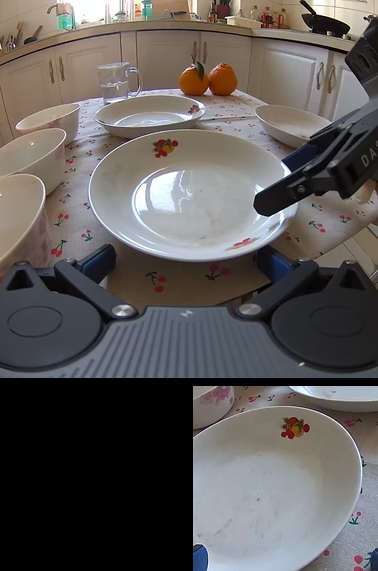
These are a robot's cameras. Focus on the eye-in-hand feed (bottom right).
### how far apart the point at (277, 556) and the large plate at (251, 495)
Approximately 6.3 cm

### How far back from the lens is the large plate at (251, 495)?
Approximately 20.8 cm

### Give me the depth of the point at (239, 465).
Approximately 23.7 cm

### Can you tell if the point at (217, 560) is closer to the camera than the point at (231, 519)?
Yes

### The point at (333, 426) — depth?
Approximately 20.0 cm

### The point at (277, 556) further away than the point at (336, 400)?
No

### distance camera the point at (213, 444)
Approximately 24.7 cm

